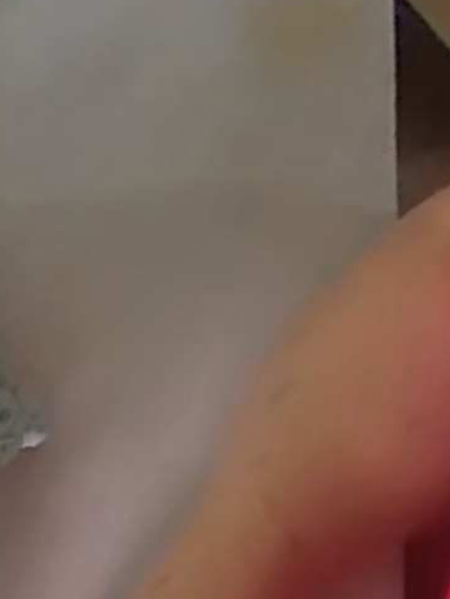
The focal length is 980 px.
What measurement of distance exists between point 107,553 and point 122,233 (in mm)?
193

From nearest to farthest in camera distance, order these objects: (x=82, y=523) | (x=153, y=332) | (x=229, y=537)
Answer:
(x=229, y=537) → (x=82, y=523) → (x=153, y=332)

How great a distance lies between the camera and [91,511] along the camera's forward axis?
421 mm

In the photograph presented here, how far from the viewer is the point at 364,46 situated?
547mm

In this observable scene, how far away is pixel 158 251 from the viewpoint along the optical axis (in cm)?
55.8

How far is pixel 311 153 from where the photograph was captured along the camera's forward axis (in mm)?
523

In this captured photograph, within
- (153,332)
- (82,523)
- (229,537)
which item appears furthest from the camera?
(153,332)

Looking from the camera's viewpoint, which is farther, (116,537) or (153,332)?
(153,332)

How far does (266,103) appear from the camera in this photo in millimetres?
520

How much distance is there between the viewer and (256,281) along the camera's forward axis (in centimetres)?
58.1

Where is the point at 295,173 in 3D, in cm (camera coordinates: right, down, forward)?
(3.5, -6.4, 52.0)

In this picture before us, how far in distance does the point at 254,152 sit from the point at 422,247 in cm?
12.8

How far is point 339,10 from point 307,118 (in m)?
0.065

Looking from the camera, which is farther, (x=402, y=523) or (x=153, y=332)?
(x=153, y=332)

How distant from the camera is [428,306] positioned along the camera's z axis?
0.405 meters

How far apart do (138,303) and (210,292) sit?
0.043 m

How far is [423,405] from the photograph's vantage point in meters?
0.403

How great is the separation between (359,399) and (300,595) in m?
0.080

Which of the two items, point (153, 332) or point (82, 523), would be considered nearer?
point (82, 523)

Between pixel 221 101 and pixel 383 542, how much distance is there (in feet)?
0.792

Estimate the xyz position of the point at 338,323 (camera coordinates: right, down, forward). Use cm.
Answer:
(4.6, 1.0, 40.9)

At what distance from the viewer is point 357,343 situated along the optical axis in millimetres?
400

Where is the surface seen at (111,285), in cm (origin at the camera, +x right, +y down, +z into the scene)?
(-6.7, -0.8, 57.4)
